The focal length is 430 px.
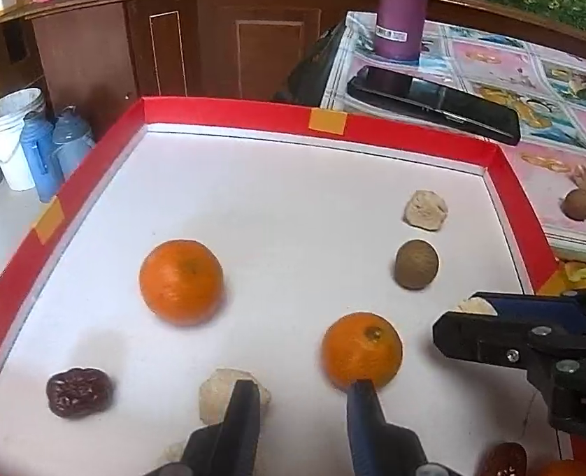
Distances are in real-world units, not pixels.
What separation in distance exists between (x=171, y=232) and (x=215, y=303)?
0.217ft

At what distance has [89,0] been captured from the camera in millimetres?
1154

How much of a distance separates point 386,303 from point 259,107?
0.539ft

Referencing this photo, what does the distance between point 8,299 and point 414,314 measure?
0.189 meters

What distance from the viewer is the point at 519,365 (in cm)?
12.8

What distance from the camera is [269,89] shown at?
4.841 ft

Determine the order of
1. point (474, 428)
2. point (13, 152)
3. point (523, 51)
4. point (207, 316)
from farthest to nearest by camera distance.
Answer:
point (13, 152) > point (523, 51) > point (207, 316) > point (474, 428)

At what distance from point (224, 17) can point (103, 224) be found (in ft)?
4.336

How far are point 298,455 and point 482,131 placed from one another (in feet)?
1.069

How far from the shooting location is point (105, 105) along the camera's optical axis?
4.713ft

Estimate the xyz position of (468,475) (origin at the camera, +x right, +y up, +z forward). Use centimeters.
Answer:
(6.8, -9.1, 13.8)

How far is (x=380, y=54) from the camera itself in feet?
1.696

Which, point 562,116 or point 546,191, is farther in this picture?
point 562,116

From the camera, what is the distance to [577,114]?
0.439 meters

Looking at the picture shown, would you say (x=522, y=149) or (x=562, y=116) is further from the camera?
(x=562, y=116)

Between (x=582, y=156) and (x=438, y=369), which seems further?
(x=582, y=156)

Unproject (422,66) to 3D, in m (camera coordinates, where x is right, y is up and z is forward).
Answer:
(0.161, 0.220, 0.499)

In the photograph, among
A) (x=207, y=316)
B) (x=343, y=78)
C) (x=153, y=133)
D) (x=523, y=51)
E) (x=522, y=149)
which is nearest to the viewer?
(x=207, y=316)

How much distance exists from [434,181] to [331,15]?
1.180 meters

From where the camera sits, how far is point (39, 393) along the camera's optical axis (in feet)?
0.484

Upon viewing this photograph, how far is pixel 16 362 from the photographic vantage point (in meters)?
0.157

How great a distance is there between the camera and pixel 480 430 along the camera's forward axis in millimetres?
153

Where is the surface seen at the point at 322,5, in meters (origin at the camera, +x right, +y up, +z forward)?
(0.088, 0.743, 1.227)
